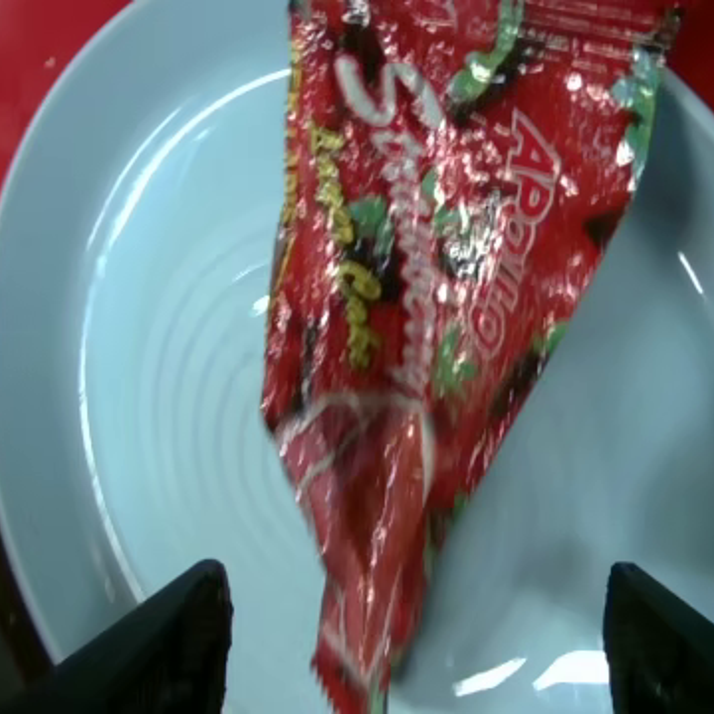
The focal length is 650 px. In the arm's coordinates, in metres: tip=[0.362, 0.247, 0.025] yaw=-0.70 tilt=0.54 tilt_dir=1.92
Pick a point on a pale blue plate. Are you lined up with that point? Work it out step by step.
Pale blue plate: at (689, 465)
Going straight down, the gripper lands at: (493, 514)
Offset right in the image ≈ 0.034 m
Offset up in the image ≈ 0.016 m
Image right, in the arm's axes = (cos(yaw), sin(yaw)) = (cos(-0.70), sin(-0.70)) = (0.765, -0.644)
Image up, in the arm's axes = (-sin(yaw), cos(yaw)) = (0.644, 0.765)
Move = offset right · image right + offset up · image up = 0.034 · (0.765, -0.644) + 0.016 · (0.644, 0.765) = (0.036, -0.010) m
Target = tip + move = (0.362, 0.247) + (0.036, -0.010) = (0.398, 0.237) m
Distance to move = √(0.036² + (-0.010)²) = 0.037 m
Lined up (within 0.02 m)? 0.037 ≥ 0.02, so no
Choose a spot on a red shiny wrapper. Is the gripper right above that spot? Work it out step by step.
Red shiny wrapper: at (473, 102)
Going straight down, the gripper lands at: (493, 514)
Offset right in the image ≈ 0.006 m (measured parallel to the ground, though from here the point appears left of the landing spot)
Offset up in the image ≈ 0.069 m
Image right, in the arm's axes = (cos(yaw), sin(yaw)) = (cos(-0.70), sin(-0.70)) = (0.765, -0.644)
Image up, in the arm's axes = (-sin(yaw), cos(yaw)) = (0.644, 0.765)
Move = offset right · image right + offset up · image up = 0.006 · (0.765, -0.644) + 0.069 · (0.644, 0.765) = (0.049, 0.049) m
Target = tip + move = (0.362, 0.247) + (0.049, 0.049) = (0.411, 0.296) m
Distance to move = √(0.049² + 0.049²) = 0.069 m
Lined up (within 0.02 m)? 0.069 ≥ 0.02, so no
